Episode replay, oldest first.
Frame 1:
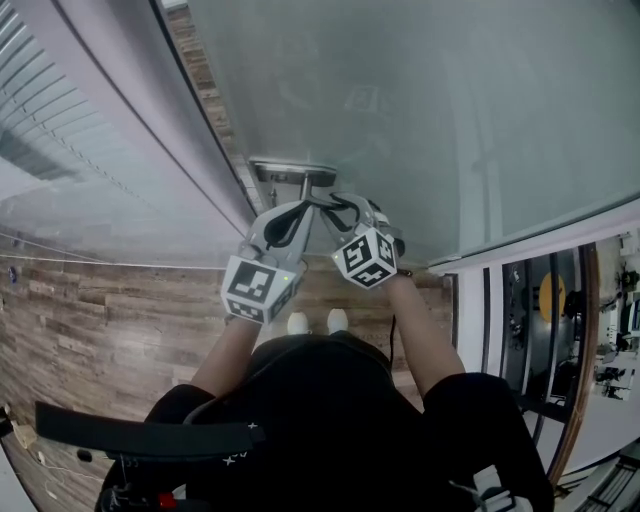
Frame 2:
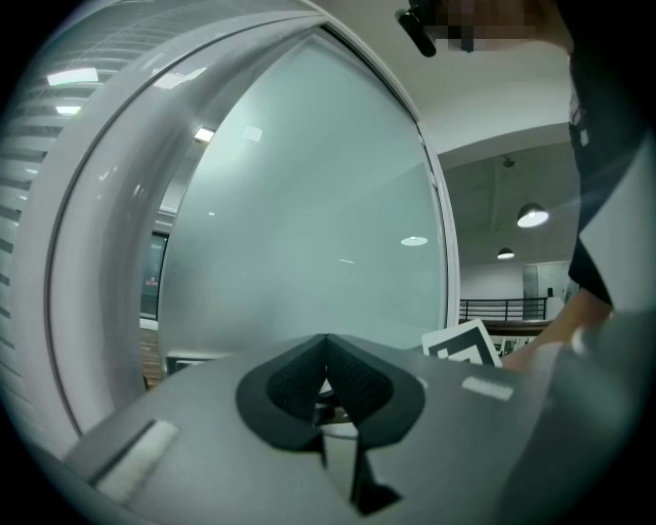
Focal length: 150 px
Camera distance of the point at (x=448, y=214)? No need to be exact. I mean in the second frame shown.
25 inches
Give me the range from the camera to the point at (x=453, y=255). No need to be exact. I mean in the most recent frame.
23 inches
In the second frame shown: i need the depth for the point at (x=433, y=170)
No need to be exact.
26 inches
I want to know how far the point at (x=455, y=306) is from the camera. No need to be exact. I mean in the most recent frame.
22 inches
